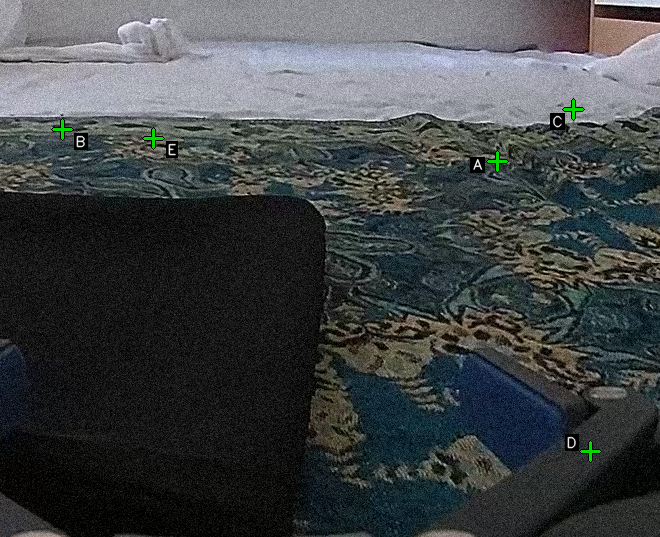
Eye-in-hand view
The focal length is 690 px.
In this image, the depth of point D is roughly 7.9 cm.
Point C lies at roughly 74.0 cm from the camera.
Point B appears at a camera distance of 56.9 cm.
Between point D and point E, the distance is 52.1 cm.
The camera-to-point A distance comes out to 51.3 cm.
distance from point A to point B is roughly 36.5 cm
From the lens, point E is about 55.3 cm away.
